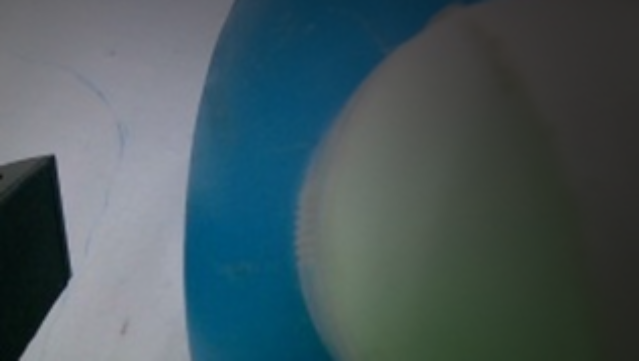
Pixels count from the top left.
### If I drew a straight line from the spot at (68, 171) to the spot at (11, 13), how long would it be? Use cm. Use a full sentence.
The distance separating the spot at (68, 171) and the spot at (11, 13) is roughly 7.1 centimetres.

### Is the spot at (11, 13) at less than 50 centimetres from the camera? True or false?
true

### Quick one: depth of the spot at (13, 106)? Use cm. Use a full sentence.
The spot at (13, 106) has a depth from the camera of 20.4 centimetres.

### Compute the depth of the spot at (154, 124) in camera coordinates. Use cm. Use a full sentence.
The image puts the spot at (154, 124) at a depth of 21.2 centimetres.

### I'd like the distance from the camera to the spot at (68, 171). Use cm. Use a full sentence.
Relative to the camera, the spot at (68, 171) sits at a depth of 20.4 centimetres.

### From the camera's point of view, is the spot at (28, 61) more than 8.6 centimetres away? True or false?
true

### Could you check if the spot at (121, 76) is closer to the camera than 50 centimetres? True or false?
true

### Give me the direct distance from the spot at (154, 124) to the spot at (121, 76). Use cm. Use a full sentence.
The straight-line distance between the spot at (154, 124) and the spot at (121, 76) is 2.4 centimetres.

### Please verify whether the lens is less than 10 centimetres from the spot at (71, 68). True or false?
false

